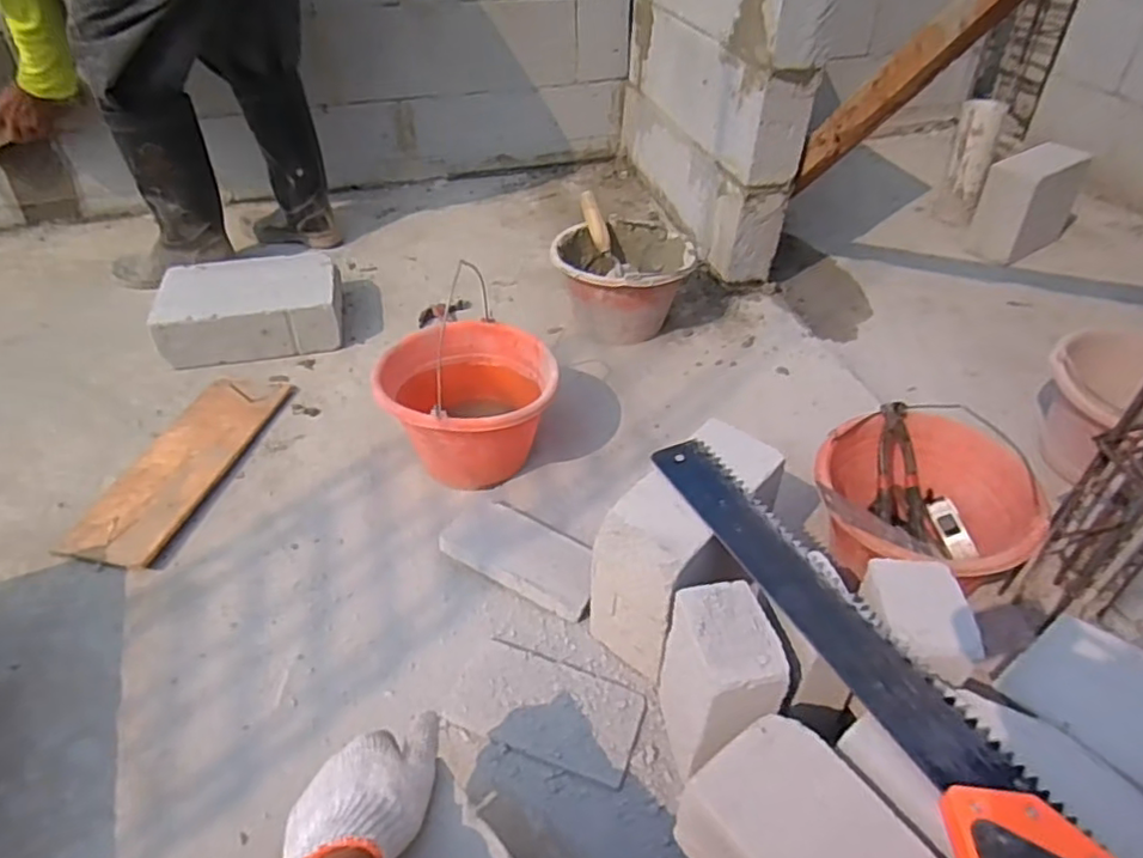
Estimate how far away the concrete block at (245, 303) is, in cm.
129.1
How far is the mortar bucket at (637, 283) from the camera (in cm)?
134.6
